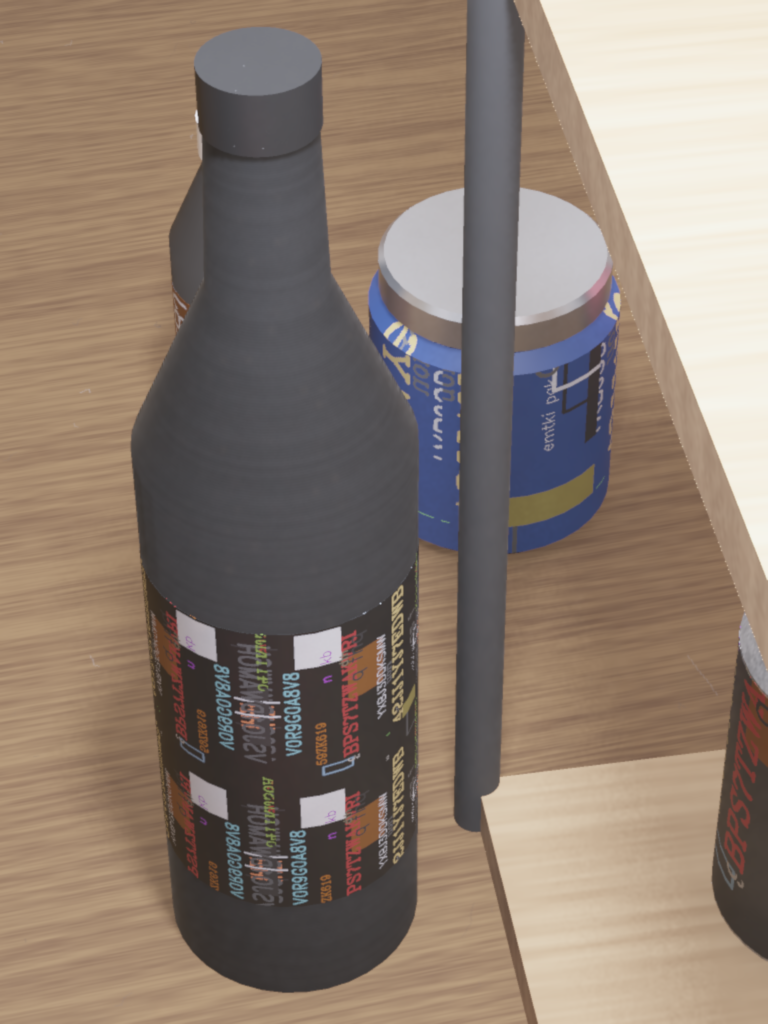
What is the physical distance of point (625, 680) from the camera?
0.885m

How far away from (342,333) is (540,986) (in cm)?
22.1

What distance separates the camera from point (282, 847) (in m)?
0.744

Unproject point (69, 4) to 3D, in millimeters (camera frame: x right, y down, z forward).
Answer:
(-145, -234, 1214)

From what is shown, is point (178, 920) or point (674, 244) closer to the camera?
point (674, 244)

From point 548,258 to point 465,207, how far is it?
0.681ft

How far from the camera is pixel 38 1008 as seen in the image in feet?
2.574

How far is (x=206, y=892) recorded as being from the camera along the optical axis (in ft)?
2.529

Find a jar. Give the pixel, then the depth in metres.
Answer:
(546, 361), 0.873 metres

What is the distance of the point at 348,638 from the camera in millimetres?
696

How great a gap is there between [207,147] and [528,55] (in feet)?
1.891

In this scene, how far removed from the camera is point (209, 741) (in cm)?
72.3

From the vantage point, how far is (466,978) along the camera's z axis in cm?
79.2

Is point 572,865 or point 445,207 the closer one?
point 572,865

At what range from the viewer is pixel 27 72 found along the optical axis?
1.170 meters

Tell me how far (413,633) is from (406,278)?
0.616 ft

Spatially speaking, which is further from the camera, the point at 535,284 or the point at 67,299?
the point at 67,299

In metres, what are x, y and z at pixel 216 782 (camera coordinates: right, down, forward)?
(-0.047, 0.075, 0.733)
